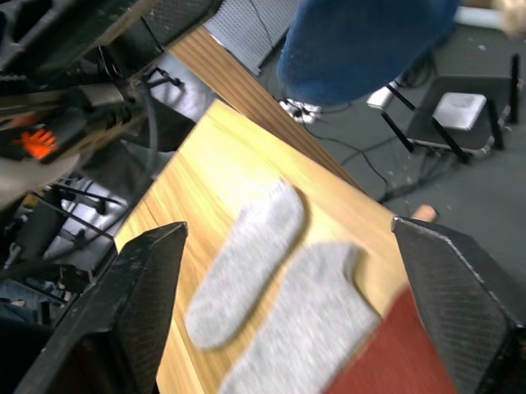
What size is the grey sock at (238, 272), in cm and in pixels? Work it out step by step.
True size ~ 18.5 cm
Edge pixels: (195, 344), (292, 186)
Size in pixels = sqrt((292 - 195)**2 + (344 - 186)**2) = 185 px
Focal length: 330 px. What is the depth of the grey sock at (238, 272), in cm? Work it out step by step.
Depth = focal length * true size / size in pixels = 330 * 18.5 / 185 = 33.0 cm
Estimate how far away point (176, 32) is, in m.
0.12
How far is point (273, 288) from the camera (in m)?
0.31
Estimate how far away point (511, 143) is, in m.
0.86
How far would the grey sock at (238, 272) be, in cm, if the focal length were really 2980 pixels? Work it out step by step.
Depth = focal length * true size / size in pixels = 2980 * 18.5 / 185 = 298.0 cm
